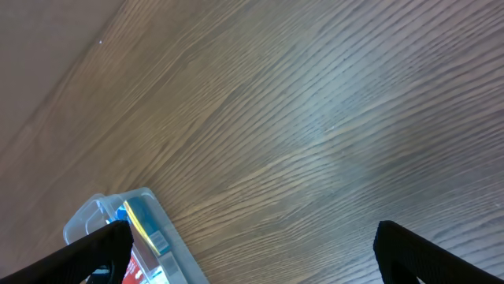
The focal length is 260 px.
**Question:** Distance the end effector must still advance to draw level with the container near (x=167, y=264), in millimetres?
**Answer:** Estimated 227 mm.

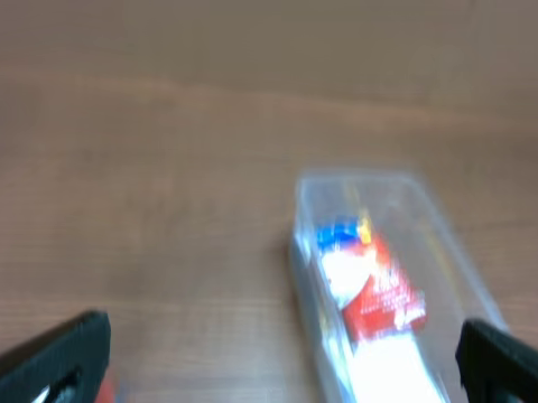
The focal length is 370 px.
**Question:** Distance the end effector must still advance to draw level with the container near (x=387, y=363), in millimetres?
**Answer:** Estimated 144 mm.

